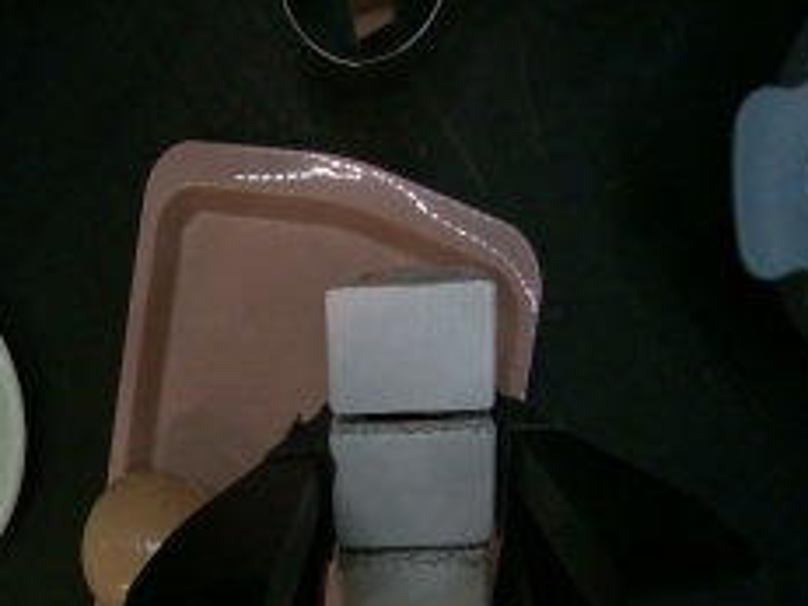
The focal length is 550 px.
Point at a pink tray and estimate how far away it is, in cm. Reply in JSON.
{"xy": [239, 253], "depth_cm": 20.8}
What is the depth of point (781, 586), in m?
0.200
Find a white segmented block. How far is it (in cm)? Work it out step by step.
Pixel: (397, 600)
Opposite edges: (344, 600), (487, 600)
Apparent span = 487 − 344 = 143 px
Real span ≈ 3.0 cm
Depth = focal length × real span / apparent span = 550 × 3.0 / 143 = 11.5 cm
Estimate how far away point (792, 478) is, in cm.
19.9
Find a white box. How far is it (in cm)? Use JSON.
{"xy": [417, 341], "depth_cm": 10.8}
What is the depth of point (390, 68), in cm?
18.8
